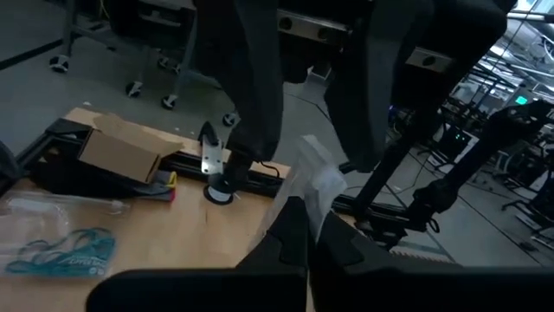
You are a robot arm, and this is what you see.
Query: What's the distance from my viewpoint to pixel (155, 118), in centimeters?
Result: 232.5 centimeters or so.
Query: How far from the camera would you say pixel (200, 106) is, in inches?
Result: I'd estimate 115.1 inches.
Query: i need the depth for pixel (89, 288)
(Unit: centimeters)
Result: I'd estimate 34.6 centimeters.
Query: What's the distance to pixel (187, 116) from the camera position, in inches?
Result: I'd estimate 101.7 inches.
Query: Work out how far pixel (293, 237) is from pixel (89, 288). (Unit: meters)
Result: Around 0.391 meters.
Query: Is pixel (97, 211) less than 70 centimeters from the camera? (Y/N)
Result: Y
